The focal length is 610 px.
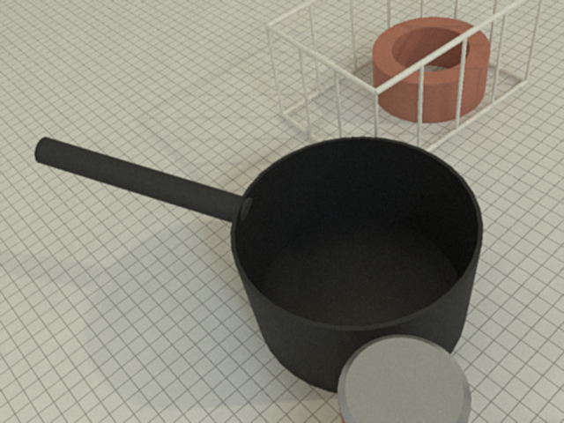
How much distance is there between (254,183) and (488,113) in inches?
11.16

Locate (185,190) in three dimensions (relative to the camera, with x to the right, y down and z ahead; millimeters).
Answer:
(-71, -15, 450)

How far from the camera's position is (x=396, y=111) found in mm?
618

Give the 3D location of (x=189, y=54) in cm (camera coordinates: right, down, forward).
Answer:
(-11.3, -19.2, 75.1)

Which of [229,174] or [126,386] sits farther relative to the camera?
[229,174]

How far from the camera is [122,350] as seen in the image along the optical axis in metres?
0.487

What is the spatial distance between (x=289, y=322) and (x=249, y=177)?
24.0 cm

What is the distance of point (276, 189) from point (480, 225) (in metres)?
0.158

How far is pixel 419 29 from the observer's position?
638mm

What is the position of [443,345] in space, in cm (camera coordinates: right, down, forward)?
(11.0, 9.1, 41.7)

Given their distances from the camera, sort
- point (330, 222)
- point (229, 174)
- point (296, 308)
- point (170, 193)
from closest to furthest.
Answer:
point (170, 193) → point (296, 308) → point (330, 222) → point (229, 174)

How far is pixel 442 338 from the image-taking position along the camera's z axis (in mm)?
408

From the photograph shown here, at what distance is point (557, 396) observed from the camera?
41.6 cm

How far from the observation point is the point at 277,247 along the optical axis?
0.516 m

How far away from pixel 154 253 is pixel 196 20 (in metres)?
0.381

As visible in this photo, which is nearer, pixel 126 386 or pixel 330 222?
pixel 126 386

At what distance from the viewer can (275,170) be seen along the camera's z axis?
468mm

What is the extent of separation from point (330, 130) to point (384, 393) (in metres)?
0.361

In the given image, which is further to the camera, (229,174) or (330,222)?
(229,174)

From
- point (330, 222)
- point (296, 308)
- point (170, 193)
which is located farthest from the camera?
point (330, 222)

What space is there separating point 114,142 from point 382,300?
34.6 centimetres

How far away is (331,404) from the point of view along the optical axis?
434 mm

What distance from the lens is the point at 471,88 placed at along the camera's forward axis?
0.590 m
